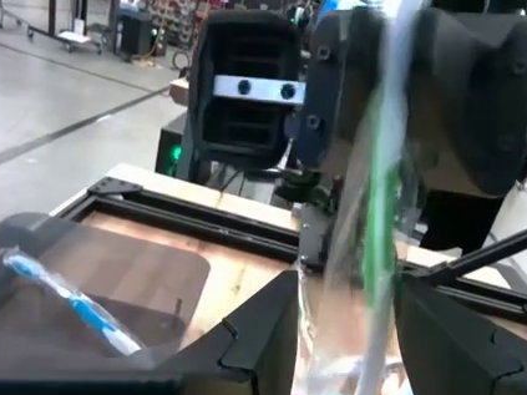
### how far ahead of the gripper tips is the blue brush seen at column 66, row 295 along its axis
23.6cm

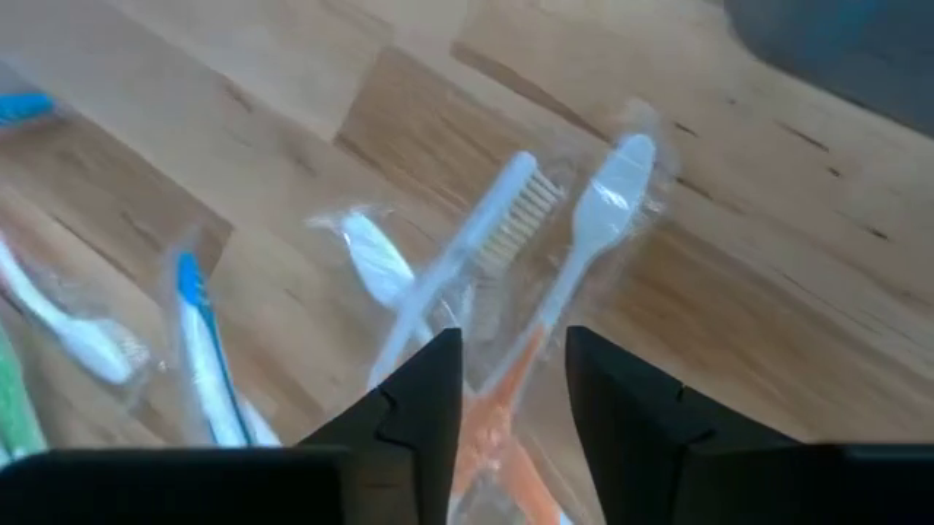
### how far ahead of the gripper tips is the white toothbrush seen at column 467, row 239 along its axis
4.4cm

